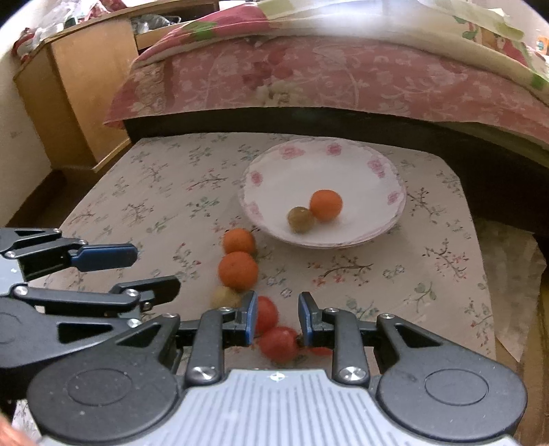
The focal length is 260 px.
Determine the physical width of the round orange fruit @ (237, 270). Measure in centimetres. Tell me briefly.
Around 3.6 cm, I'd say.
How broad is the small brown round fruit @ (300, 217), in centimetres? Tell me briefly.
Best guess: 2.5 cm.
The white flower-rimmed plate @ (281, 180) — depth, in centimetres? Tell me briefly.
31.1 cm from the camera.
